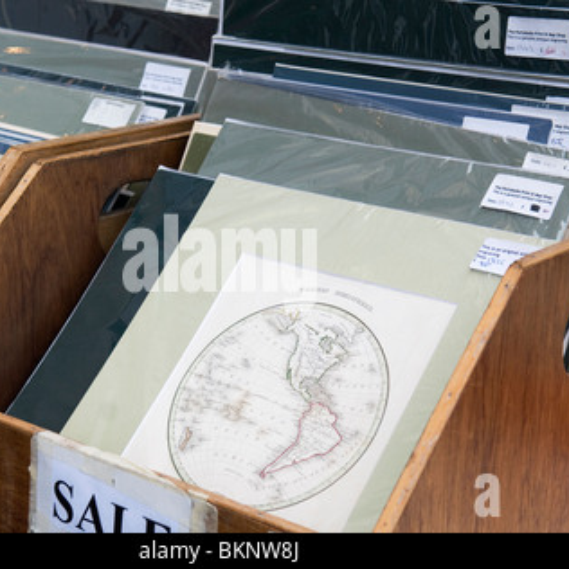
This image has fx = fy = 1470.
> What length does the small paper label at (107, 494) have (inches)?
5.4 inches
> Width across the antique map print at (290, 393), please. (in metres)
0.196 metres
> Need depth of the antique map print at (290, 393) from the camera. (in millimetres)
1147 millimetres
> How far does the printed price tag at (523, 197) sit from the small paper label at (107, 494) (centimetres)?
41.3 centimetres
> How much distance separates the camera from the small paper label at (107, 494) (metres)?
1.080 metres
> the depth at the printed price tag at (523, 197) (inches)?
46.9 inches
